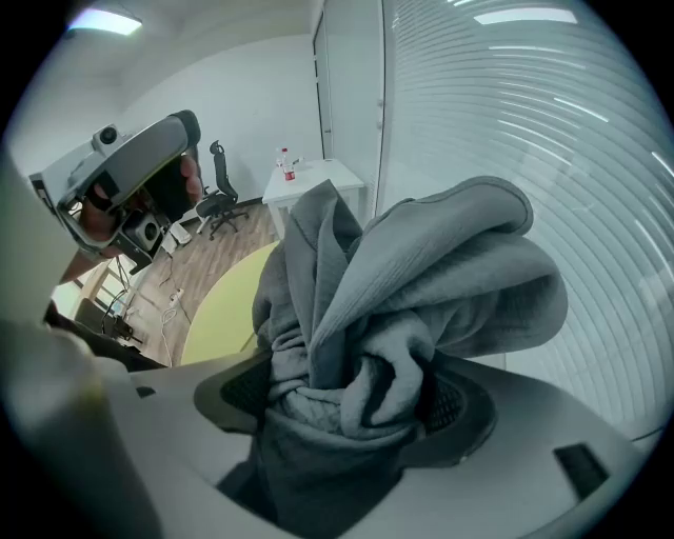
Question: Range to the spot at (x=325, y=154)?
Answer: It's 211.8 cm away.

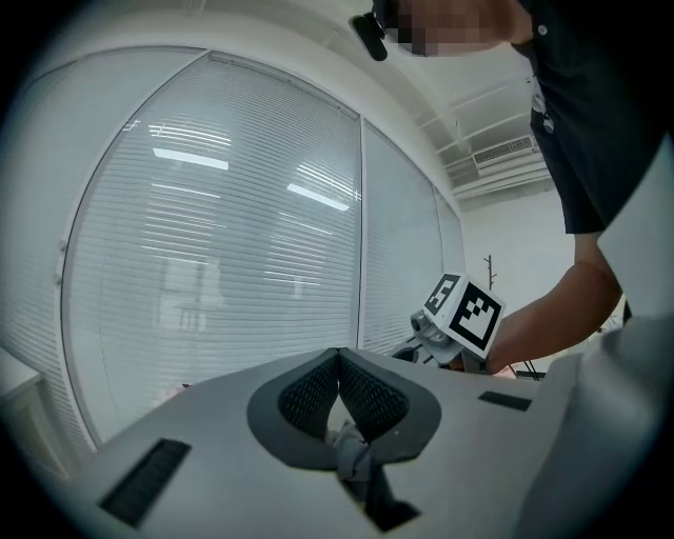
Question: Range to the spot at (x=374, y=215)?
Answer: It's 80.2 cm away.

